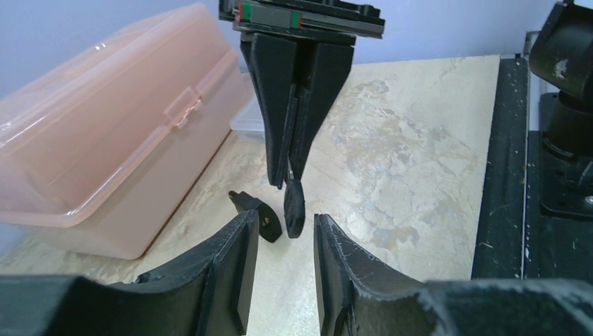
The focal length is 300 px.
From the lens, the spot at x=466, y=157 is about three hundred sixty-seven millimetres away.
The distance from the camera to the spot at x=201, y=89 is four hundred ninety-two millimetres.
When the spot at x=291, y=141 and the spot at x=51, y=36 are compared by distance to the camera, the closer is the spot at x=291, y=141.
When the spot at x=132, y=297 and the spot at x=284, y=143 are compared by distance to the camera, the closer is the spot at x=132, y=297.
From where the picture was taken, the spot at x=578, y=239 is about two hundred fifty-eight millimetres away.
